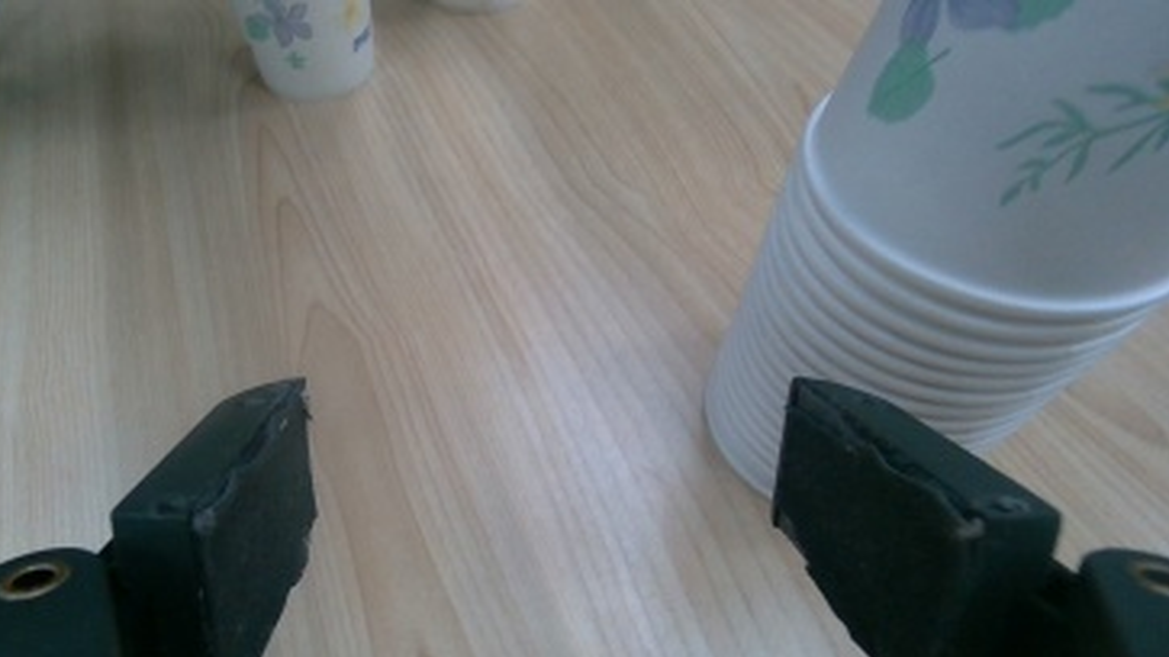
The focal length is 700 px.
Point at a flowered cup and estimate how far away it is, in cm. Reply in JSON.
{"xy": [307, 37], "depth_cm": 29.0}
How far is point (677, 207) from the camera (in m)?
0.267
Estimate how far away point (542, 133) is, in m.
0.295
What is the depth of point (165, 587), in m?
0.067
